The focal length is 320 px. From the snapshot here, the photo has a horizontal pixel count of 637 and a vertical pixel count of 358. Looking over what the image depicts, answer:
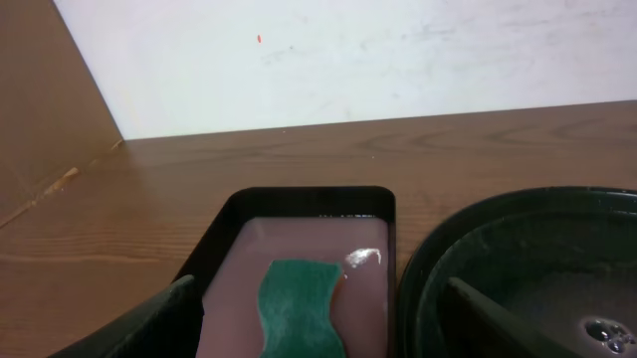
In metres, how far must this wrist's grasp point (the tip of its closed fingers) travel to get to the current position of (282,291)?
0.182

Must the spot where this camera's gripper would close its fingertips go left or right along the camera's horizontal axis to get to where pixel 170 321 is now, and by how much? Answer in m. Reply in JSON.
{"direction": "left", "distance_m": 0.035}

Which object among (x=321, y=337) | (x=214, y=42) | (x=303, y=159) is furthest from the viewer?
(x=214, y=42)

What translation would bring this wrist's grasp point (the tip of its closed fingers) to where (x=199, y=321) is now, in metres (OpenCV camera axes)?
(-0.036, 0.009, 0.002)

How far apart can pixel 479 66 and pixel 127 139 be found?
0.707m

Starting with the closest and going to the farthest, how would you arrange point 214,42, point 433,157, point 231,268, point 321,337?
point 321,337 < point 231,268 < point 433,157 < point 214,42

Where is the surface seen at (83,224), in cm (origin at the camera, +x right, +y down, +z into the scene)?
(-33.1, 6.2, 44.5)

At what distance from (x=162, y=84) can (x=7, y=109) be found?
228 millimetres

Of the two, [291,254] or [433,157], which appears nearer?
[291,254]

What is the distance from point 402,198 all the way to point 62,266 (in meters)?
0.413

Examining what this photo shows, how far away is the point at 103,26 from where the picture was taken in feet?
1.857

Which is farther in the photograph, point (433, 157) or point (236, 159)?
point (236, 159)

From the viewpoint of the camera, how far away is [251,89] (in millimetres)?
596

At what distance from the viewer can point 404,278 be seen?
10.72 inches

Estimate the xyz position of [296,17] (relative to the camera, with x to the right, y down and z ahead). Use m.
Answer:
(-0.039, -0.262, 0.519)

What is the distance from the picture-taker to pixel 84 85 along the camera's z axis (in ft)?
1.987

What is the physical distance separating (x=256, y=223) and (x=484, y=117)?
16.58 inches

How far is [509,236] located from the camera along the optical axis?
0.315 m

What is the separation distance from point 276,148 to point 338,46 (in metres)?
0.201

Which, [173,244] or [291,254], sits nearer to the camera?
[291,254]

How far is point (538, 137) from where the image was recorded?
47.1 centimetres

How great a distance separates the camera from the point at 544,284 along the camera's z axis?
0.266 meters

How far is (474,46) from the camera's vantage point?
51.0 centimetres

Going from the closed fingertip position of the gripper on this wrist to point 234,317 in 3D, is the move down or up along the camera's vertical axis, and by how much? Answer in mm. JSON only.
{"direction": "down", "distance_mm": 88}

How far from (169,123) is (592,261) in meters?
0.692

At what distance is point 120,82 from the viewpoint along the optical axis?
621mm

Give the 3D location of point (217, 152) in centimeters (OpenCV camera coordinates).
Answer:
(-18.6, -4.9, 58.2)
